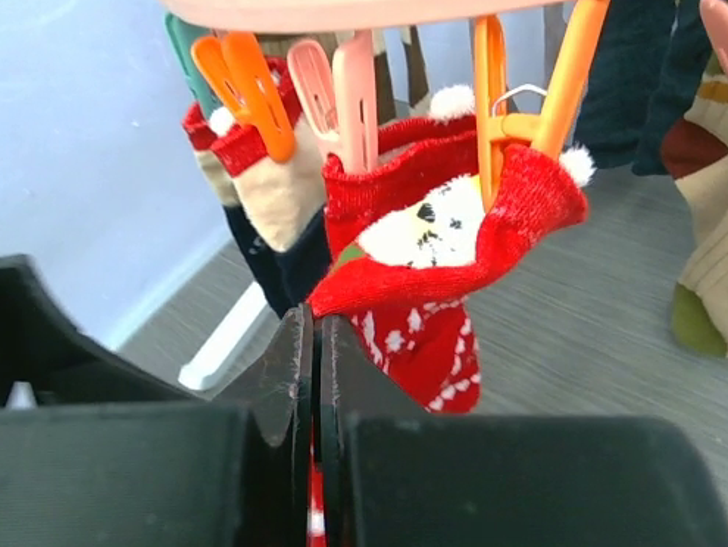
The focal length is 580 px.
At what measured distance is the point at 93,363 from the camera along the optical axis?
0.723 ft

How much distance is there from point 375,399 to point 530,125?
100 millimetres

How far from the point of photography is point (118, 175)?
2.030ft

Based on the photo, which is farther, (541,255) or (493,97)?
(541,255)

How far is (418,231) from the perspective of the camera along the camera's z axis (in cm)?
16.0

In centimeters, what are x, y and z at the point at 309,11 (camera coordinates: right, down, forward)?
(-1.5, -7.4, 15.9)

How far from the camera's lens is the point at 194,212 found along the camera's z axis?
0.723 meters

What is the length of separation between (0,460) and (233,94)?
235mm

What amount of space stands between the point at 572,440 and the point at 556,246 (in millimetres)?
591

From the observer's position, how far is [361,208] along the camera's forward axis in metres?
0.188

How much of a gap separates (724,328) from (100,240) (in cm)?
60.3

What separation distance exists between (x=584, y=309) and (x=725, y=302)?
130 mm

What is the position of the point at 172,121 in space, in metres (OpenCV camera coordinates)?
(-0.220, -0.175, 0.645)

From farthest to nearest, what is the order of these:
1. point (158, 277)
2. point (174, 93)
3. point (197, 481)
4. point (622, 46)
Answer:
point (158, 277)
point (174, 93)
point (622, 46)
point (197, 481)

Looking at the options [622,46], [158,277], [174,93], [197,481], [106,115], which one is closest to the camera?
[197,481]

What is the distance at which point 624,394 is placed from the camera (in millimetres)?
487

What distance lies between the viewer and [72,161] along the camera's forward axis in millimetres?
572

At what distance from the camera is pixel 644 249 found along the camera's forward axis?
57.4 cm

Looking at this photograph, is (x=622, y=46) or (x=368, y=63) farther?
(x=622, y=46)

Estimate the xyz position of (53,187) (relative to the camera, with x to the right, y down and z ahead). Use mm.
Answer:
(-318, -88, 567)

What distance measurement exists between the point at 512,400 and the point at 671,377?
12.9cm

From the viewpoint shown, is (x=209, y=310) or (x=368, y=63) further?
(x=209, y=310)

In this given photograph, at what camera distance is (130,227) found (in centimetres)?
65.7
